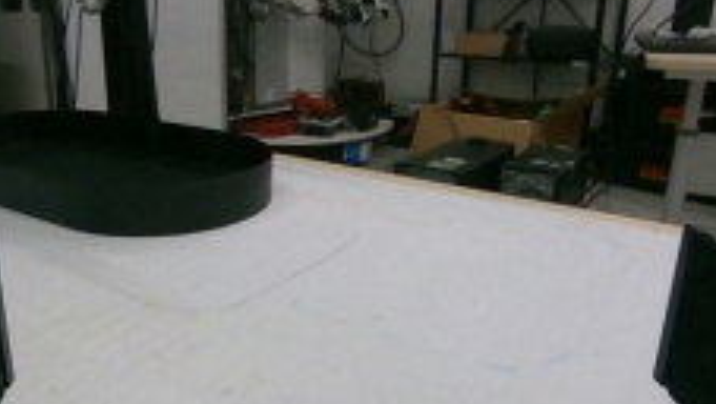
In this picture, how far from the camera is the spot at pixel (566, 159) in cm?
191.3cm

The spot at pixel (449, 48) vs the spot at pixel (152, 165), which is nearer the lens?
The spot at pixel (152, 165)

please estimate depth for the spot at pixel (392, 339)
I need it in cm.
27.8cm

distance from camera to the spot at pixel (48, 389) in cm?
22.8cm

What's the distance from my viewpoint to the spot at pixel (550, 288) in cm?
33.2cm

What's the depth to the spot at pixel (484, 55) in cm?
341.2cm

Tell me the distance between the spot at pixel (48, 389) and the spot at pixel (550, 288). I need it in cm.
22.4cm

